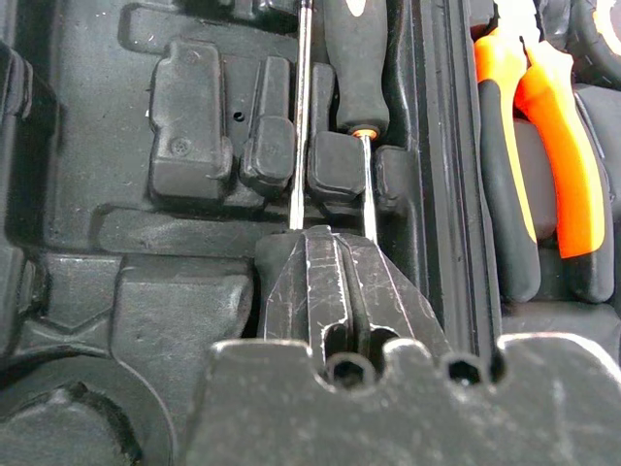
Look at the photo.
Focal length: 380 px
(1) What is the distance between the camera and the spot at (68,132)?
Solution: 0.121 m
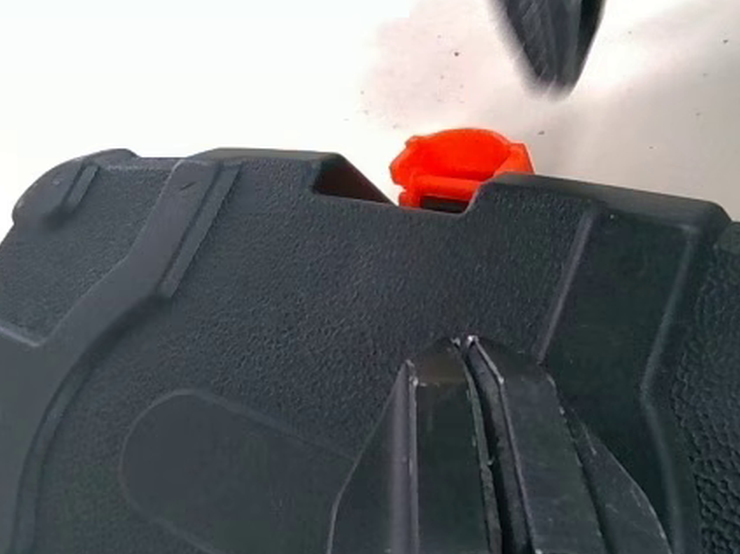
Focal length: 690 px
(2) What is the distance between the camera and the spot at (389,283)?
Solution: 0.121 m
